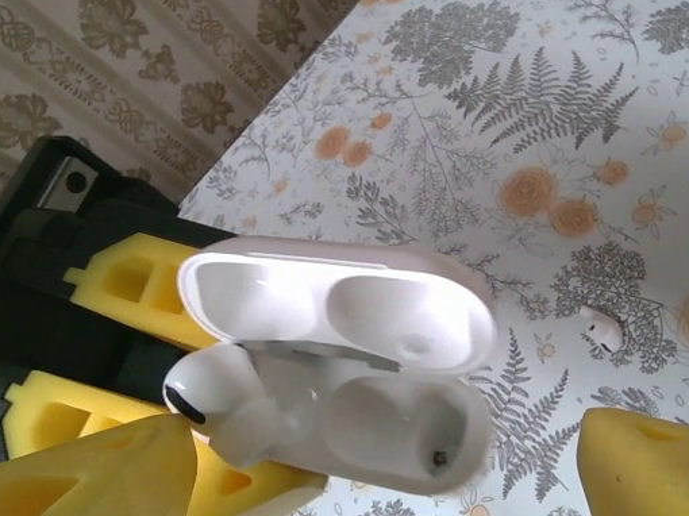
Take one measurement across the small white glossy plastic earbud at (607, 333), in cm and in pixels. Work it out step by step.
Real size ~ 3.0 cm
Edges: (580, 310), (622, 346)
Apparent size = sqrt((622 - 580)**2 + (346 - 310)**2) = 55 px
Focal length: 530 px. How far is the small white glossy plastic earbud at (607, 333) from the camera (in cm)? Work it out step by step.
Depth = focal length * real size / apparent size = 530 * 3.0 / 55 = 28.9 cm
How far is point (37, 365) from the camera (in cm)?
12.9
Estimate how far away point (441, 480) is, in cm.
8.8
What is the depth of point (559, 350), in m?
0.309
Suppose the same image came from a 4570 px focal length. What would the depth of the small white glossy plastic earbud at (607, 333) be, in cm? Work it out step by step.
Depth = focal length * real size / apparent size = 4570 * 3.0 / 55 = 249.3 cm
